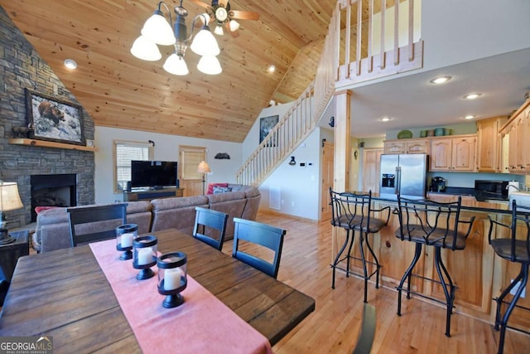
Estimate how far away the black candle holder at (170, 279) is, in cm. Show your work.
Endpoints: (172, 251), (173, 307)
True size ≈ 24.1 cm
Size in pixels = √((173 − 172)² + (307 − 251)²) = 56 px
Focal length ≈ 220 px
Distance = focal length × true size / size in pixels = 220 × 24.1 / 56 = 94.7 cm
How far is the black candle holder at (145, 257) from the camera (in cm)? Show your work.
Endpoints: (145, 234), (144, 279)
True size ≈ 24.3 cm
Size in pixels = √((145 − 144)² + (279 − 234)²) = 45 px
Distance = focal length × true size / size in pixels = 220 × 24.3 / 45 = 118.8 cm
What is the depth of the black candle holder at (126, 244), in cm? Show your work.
Endpoints: (126, 223), (126, 260)
True size ≈ 23.6 cm
Size in pixels = 260 − 223 = 37 px
Distance = focal length × true size / size in pixels = 220 × 23.6 / 37 = 140.3 cm
